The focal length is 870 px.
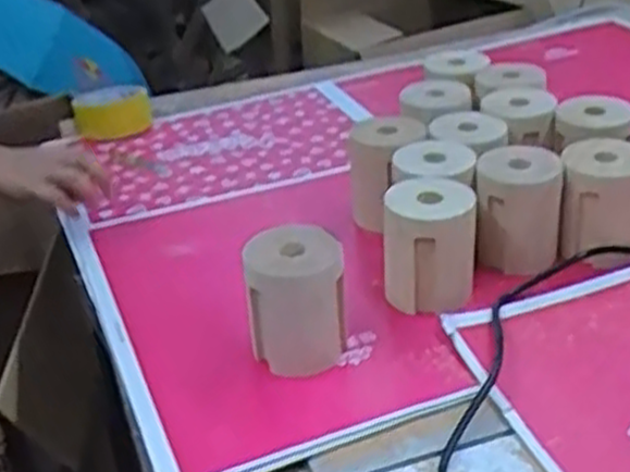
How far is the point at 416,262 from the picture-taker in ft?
2.426

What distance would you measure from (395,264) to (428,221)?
5.3cm

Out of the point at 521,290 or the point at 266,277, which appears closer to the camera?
the point at 266,277

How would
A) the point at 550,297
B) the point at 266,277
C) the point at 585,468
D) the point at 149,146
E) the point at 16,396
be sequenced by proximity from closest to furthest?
1. the point at 585,468
2. the point at 266,277
3. the point at 550,297
4. the point at 16,396
5. the point at 149,146

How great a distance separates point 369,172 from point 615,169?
22.8cm

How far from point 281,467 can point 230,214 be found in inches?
15.18

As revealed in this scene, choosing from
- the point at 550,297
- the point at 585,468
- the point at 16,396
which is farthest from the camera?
the point at 16,396

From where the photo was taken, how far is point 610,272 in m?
0.800

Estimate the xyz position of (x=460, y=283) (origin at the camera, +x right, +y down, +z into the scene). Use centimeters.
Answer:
(13.0, 4.2, 77.5)

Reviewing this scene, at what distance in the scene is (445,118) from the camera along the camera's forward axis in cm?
88.9

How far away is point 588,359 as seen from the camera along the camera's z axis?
2.329 ft

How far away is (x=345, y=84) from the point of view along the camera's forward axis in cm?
126.7

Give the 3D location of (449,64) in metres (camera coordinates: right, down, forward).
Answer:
(0.159, -0.202, 1.025)

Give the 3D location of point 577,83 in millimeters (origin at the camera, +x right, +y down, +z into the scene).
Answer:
(360, -210, 1186)

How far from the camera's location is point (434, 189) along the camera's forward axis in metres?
0.756

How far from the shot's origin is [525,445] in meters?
0.635

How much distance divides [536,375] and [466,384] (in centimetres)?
5.9

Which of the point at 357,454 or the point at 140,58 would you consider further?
the point at 140,58

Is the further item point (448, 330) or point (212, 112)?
point (212, 112)

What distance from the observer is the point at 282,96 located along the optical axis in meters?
1.199

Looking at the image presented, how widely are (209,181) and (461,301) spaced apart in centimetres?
38.2

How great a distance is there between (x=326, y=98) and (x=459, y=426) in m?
0.636

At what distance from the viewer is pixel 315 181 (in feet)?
3.341
